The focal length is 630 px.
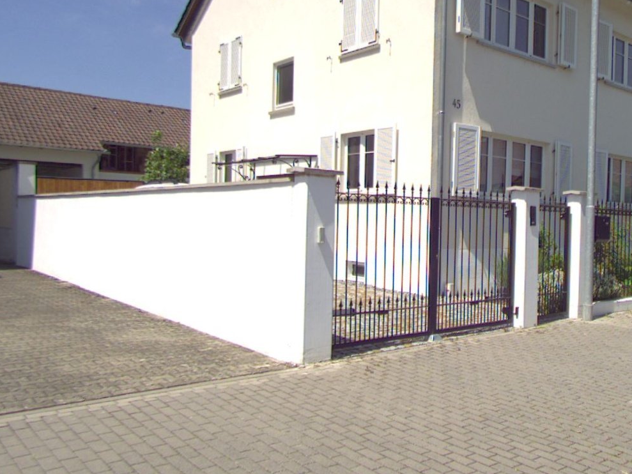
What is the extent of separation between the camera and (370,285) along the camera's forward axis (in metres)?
12.2

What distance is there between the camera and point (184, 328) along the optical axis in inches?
321

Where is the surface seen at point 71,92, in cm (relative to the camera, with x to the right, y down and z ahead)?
(-1109, -643, 3131)

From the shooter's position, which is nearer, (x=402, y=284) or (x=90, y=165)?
(x=402, y=284)

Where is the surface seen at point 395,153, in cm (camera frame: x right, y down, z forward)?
(151, -151, 1177)

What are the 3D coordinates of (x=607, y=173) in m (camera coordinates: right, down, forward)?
(6.83, -1.44, 14.05)

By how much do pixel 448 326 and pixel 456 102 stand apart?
17.0 ft

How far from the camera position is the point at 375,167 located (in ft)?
40.0

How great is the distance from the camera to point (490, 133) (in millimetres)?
12107

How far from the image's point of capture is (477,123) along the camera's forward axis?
11.7m

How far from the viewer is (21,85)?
30106 mm

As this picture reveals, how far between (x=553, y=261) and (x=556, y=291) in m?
1.84

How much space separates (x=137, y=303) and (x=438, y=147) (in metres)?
5.53

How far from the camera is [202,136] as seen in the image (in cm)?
1894

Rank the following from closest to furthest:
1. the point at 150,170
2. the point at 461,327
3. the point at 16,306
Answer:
1. the point at 461,327
2. the point at 16,306
3. the point at 150,170

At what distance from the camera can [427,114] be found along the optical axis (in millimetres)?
11150

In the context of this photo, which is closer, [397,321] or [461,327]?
[461,327]

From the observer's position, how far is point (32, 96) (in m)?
29.7

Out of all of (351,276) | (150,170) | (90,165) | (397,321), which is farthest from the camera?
(90,165)

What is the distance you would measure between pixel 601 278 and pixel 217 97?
39.4 feet

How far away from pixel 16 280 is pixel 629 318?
11221 mm

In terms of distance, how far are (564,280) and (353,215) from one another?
16.1 ft

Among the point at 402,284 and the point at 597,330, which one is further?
the point at 402,284
